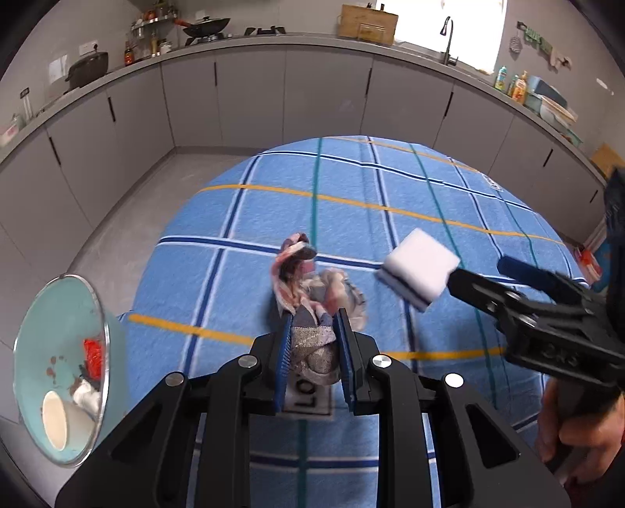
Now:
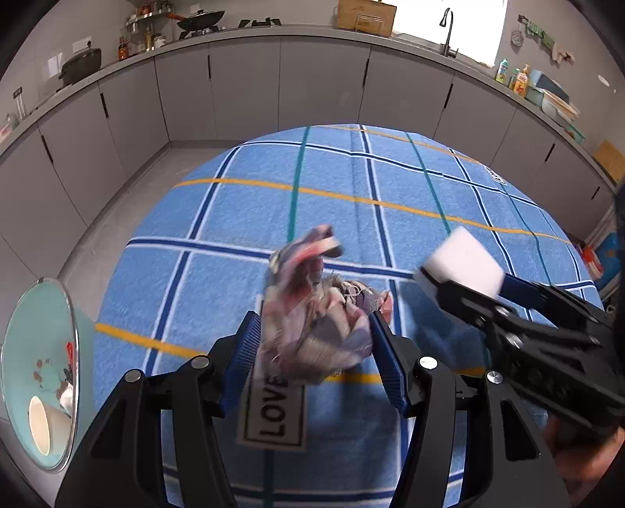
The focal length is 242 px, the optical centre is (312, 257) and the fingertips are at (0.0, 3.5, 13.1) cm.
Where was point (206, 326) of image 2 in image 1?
[243, 314]
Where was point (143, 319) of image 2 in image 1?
[181, 309]
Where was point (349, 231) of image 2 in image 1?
[363, 233]
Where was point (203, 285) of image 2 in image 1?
[238, 279]
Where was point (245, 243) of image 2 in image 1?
[273, 242]
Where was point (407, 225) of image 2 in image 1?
[412, 228]
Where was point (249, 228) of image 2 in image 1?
[276, 229]
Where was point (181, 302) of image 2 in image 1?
[218, 293]
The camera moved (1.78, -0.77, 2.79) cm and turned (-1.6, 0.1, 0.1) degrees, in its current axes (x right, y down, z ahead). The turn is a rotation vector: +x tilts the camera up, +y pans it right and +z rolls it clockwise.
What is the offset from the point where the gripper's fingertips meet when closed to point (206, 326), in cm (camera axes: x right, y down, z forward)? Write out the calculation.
Same point in image 1: (243, 314)
Lens distortion: too large to triangulate
Depth ≈ 13.8 cm
Right of the camera ≈ -6.7 cm
Down from the camera ≈ 4.4 cm
From the fingertips = (right, down, depth) - fingertips = (-6.7, 4.4, 13.8) - (0.0, 3.5, 13.1) = (-6.7, 0.9, 0.7) cm
Would closing now pinch that exact spot? no
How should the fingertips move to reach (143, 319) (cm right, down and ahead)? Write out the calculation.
Same point in image 1: (181, 309)
Lens distortion: too large to triangulate
Depth ≈ 13.1 cm
Right of the camera ≈ -11.5 cm
Down from the camera ≈ 4.2 cm
From the fingertips = (right, down, depth) - fingertips = (-11.5, 4.2, 13.1) - (0.0, 3.5, 13.1) = (-11.5, 0.7, 0.0) cm
Would closing now pinch that exact spot? no
